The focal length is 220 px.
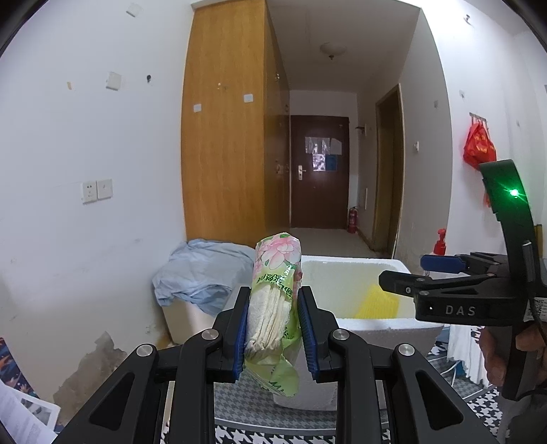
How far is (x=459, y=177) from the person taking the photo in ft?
3.488

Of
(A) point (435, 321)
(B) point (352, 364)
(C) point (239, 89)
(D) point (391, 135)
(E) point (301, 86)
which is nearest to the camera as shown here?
(B) point (352, 364)

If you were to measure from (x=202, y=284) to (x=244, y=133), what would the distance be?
0.939 meters

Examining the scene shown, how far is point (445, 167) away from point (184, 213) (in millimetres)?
1897

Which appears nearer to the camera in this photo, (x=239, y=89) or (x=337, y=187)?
(x=239, y=89)

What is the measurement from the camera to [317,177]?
374.8cm

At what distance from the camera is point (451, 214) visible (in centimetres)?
112.5

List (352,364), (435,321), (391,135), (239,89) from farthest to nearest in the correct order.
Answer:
1. (391,135)
2. (239,89)
3. (435,321)
4. (352,364)

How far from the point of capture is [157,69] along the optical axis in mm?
951

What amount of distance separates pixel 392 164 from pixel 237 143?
210.0cm

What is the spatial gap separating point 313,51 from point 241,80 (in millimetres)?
1560

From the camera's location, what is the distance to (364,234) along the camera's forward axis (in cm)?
318.7

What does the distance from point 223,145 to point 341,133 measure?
2.857 m

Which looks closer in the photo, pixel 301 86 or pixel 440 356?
pixel 440 356

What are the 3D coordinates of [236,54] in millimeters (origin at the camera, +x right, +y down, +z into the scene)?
(-252, -1170, 1182)

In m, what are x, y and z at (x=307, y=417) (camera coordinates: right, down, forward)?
(0.045, 0.253, 0.199)

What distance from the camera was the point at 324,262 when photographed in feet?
1.063

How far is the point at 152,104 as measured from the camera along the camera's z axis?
997 millimetres

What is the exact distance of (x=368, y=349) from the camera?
0.214 ft

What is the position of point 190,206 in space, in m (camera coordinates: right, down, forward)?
(-0.585, -0.112, 1.476)

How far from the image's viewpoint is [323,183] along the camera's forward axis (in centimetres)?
375.4

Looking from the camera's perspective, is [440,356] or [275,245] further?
[440,356]

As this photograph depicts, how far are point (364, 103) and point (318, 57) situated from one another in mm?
1154
